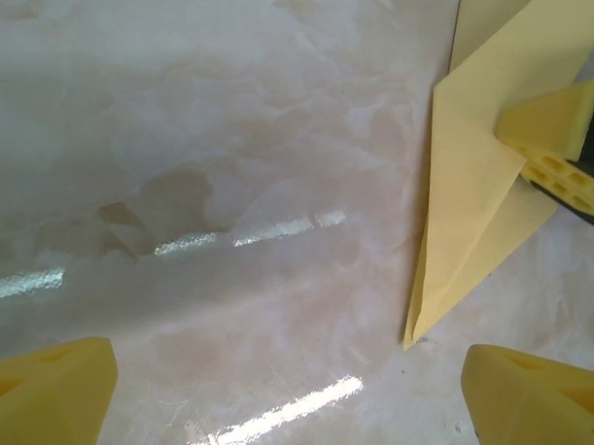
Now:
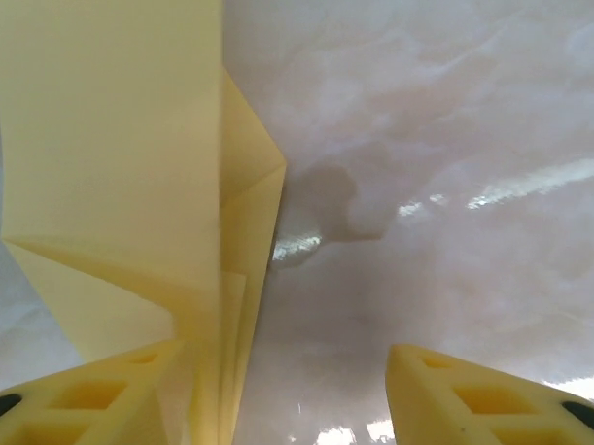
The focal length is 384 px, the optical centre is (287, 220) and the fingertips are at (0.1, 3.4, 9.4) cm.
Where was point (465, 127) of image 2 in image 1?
[291, 156]
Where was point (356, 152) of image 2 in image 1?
[214, 161]
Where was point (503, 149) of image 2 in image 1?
[313, 175]
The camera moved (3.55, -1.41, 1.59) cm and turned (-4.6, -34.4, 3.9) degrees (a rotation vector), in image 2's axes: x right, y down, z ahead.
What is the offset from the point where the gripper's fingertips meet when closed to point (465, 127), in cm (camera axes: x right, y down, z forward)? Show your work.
In image 1: (291, 156)
Lens distortion: small
Without the rotation = (291, 156) rotated by (4.6, 34.4, -3.9) degrees = (551, 96)
Parallax in x = 551 - 465 = 86 px
Pixels from centre = 551 - 287 = 264 px
Depth = (focal length * move right - pixels from centre * move ahead) / parallax = (384 * 3.55 - 264 * 1.59) / 86 = (1363.2 - 419.76) / 86 = 943.44 / 86 = 11.0 cm
Right of the camera = (x - centre x) * depth / focal length = (465 - 287) * 11.0 / 384 = 5.1 cm
Down from the camera = (y - centre y) * depth / focal length = (127 - 220) * 11.0 / 384 = -2.7 cm
Offset = (right, down, depth) - fingertips = (5.1, -2.7, 11.0) - (0.1, 3.4, 9.4) = (5.0, -6.1, 1.6) cm
Between the fingers? no
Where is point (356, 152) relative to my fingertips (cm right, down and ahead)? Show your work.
In image 1: (214, 161)
Lens distortion: small
Without the rotation = (214, 161) rotated by (4.6, 34.4, -3.9) degrees = (450, 120)
Parallax in x = 450 - 356 = 94 px
Pixels from centre = 450 - 287 = 163 px
Depth = (focal length * move right - pixels from centre * move ahead) / parallax = (384 * 3.55 - 163 * 1.59) / 94 = (1363.2 - 259.17) / 94 = 1104.03 / 94 = 11.7 cm
Right of the camera = (x - centre x) * depth / focal length = (356 - 287) * 11.7 / 384 = 2.1 cm
Down from the camera = (y - centre y) * depth / focal length = (152 - 220) * 11.7 / 384 = -2.1 cm
Offset = (right, down, depth) - fingertips = (2.1, -2.1, 11.7) - (0.1, 3.4, 9.4) = (2.0, -5.5, 2.3) cm
Between the fingers? no
